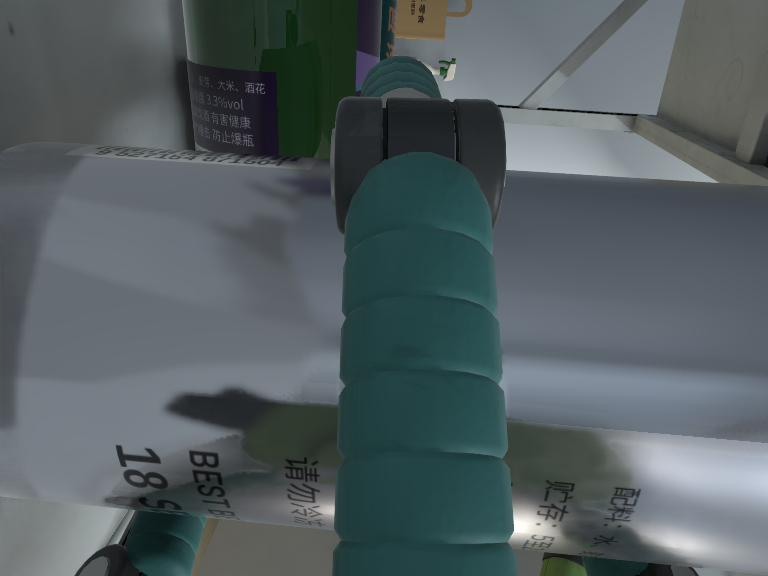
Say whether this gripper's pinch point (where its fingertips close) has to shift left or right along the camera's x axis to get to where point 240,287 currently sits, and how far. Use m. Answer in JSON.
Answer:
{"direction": "left", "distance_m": 0.021}

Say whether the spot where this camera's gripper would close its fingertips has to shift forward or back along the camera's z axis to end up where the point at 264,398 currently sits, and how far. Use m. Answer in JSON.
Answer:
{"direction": "back", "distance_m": 0.056}

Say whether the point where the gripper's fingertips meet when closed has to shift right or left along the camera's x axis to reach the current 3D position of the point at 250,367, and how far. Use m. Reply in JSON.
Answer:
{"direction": "left", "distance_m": 0.019}

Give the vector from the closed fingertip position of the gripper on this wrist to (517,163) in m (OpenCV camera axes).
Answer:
(0.597, -0.567, 2.438)

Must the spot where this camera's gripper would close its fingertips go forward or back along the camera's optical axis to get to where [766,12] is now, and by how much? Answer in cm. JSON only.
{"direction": "forward", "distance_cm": 55.3}

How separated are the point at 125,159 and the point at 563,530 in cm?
8.7

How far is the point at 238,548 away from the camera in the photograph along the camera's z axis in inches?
106.90

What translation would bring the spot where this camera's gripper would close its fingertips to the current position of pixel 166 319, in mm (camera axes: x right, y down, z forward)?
(-30, -5, -55)

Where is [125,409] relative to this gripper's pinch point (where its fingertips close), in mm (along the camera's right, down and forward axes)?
(-36, 7, -54)

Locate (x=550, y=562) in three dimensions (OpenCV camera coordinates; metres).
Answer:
(0.248, 0.410, 0.855)

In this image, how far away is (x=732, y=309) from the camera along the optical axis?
73 millimetres

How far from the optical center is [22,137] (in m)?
0.123

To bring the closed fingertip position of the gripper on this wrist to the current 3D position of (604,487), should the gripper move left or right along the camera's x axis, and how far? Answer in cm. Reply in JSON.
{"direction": "right", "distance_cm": 2.7}

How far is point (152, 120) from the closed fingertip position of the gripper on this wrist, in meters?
0.108

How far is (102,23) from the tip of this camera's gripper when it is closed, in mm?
109

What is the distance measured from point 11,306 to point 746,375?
0.096 metres

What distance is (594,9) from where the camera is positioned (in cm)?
228.5

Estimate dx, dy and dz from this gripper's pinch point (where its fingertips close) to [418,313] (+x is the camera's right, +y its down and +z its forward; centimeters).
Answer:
(0.1, -0.7, -8.6)

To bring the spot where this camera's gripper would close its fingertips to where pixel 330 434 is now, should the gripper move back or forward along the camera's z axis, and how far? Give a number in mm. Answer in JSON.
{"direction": "back", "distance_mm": 55}

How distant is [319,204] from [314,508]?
44 millimetres
